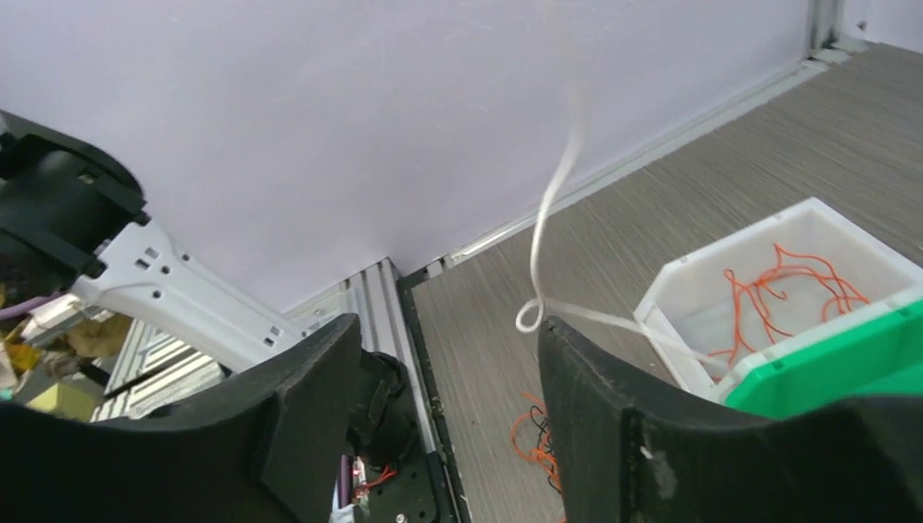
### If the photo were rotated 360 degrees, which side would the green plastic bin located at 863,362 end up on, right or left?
right

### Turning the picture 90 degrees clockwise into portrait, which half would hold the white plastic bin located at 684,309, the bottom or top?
bottom

